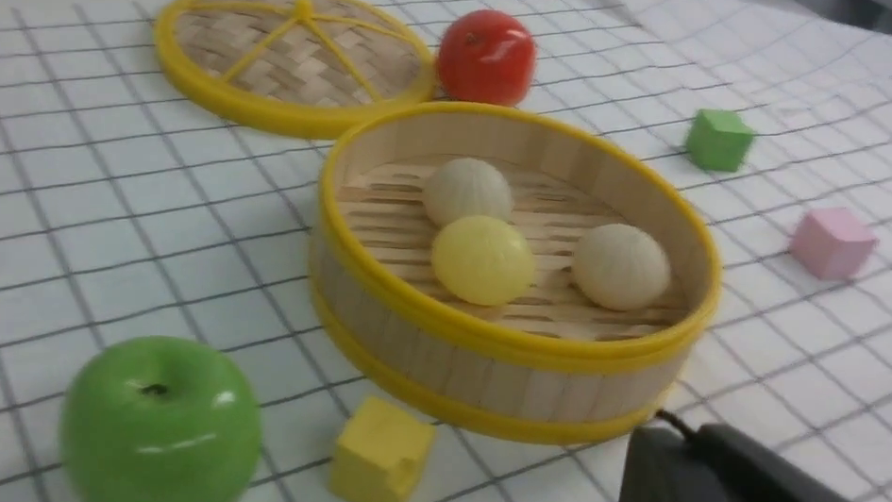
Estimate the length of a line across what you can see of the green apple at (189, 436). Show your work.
Real size ≈ 7.7 cm
Edge pixels: (59, 436), (260, 436)
Size in the image = 260 − 59 = 201 px
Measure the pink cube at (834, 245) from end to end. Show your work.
Real size ≈ 4.9 cm
Edge pixels: (804, 218), (859, 268)
Size in the image = √((859 − 804)² + (268 − 218)²) = 74 px
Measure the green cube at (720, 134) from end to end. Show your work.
Real size ≈ 4.8 cm
Edge pixels: (709, 170), (729, 111)
Size in the image = √((729 − 709)² + (170 − 111)²) = 62 px
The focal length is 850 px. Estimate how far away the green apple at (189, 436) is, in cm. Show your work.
Distance = focal length × real size ÷ size in the image = 850 × 7.7 ÷ 201 = 32.6 cm
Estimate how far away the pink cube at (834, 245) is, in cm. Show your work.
Distance = focal length × real size ÷ size in the image = 850 × 4.9 ÷ 74 = 56.3 cm
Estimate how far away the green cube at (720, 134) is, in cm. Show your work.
Distance = focal length × real size ÷ size in the image = 850 × 4.8 ÷ 62 = 65.8 cm
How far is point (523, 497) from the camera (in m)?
0.402
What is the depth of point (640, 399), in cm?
42.6
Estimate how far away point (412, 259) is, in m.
0.479
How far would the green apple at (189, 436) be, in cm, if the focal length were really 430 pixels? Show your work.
Distance = focal length × real size ÷ size in the image = 430 × 7.7 ÷ 201 = 16.5 cm
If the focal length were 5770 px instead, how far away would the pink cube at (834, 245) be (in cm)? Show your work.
Distance = focal length × real size ÷ size in the image = 5770 × 4.9 ÷ 74 = 382.1 cm
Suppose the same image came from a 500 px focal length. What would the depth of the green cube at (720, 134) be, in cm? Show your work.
Distance = focal length × real size ÷ size in the image = 500 × 4.8 ÷ 62 = 38.7 cm
